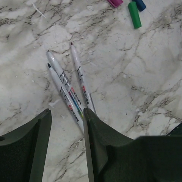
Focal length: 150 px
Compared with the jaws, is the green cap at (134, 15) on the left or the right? right
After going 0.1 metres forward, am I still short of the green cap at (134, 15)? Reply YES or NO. YES
